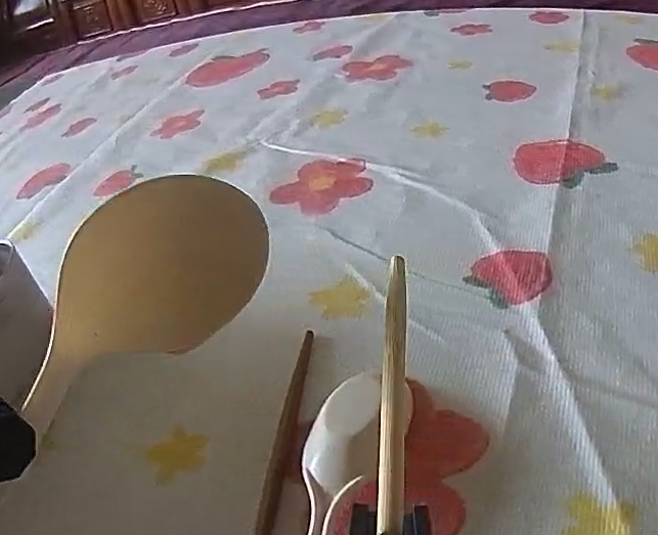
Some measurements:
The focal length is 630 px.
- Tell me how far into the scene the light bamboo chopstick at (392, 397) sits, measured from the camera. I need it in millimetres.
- Depth: 147 millimetres.
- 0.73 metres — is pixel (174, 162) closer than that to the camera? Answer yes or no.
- Yes
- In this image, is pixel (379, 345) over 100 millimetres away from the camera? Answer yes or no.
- Yes
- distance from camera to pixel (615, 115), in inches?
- I'd estimate 13.4 inches.
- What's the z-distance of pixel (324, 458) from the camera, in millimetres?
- Around 177 millimetres.
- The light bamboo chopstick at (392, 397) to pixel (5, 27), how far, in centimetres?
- Around 199.3 centimetres, point to point.
